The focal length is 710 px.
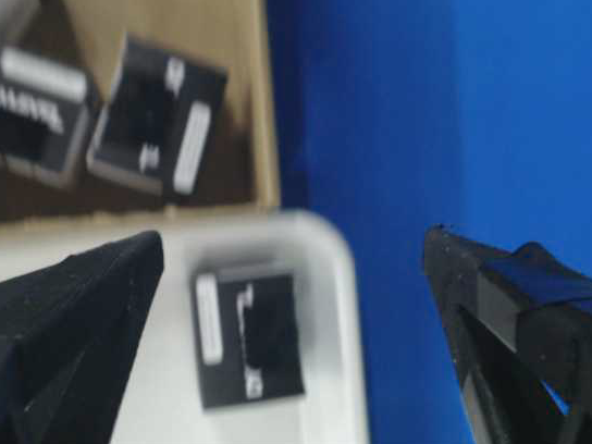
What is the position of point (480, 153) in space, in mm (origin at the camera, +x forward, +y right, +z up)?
(400, 104, 38)

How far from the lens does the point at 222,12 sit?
1.213 ft

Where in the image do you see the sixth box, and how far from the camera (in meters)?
(246,336), 0.324 meters

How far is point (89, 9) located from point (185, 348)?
178 mm

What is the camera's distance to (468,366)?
0.130 meters

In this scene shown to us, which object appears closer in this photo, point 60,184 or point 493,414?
point 493,414

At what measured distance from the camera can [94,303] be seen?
11.3cm

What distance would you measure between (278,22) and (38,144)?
145 millimetres

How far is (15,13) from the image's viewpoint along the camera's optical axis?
306 millimetres

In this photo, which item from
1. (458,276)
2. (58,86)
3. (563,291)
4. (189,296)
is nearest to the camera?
(563,291)

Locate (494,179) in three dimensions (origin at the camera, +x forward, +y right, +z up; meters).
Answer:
(0.402, 0.112, 0.024)

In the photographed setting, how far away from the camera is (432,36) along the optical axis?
0.395 metres

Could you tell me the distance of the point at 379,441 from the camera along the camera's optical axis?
15.08 inches

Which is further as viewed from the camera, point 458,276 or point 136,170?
point 136,170

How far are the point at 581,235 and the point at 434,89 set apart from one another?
12.1 centimetres

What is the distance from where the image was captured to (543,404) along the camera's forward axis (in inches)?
4.77

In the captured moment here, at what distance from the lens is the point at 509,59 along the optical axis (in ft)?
1.327

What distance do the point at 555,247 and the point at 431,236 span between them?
0.284 metres
